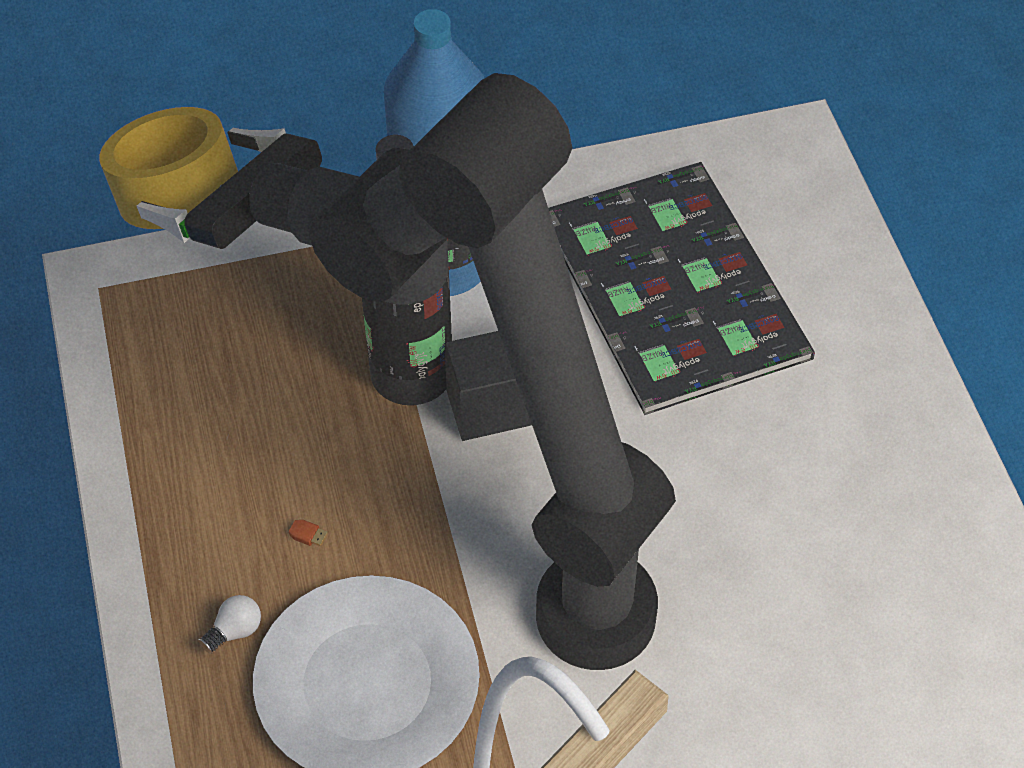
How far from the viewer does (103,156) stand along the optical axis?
4.792 feet

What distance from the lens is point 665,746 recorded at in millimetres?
1503

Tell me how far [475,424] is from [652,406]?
0.162 metres

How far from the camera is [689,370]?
1699mm

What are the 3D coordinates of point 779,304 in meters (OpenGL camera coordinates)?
(0.249, 0.074, -1.742)

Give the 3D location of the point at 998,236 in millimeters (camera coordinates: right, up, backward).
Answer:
(778, 236, -2998)

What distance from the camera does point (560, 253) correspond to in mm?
1243

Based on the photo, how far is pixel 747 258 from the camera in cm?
177.3

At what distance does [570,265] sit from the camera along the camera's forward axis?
5.827 ft

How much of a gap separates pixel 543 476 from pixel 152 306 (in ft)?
1.344

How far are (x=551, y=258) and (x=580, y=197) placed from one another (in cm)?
61.2

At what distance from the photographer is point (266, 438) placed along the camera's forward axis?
1.671m

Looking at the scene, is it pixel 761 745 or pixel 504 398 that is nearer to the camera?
pixel 761 745

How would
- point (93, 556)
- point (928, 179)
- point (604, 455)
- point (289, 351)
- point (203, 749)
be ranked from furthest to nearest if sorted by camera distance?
point (928, 179) → point (289, 351) → point (93, 556) → point (203, 749) → point (604, 455)

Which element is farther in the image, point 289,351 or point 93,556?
point 289,351

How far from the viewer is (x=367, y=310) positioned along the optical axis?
1604 mm

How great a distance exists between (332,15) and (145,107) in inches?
14.72
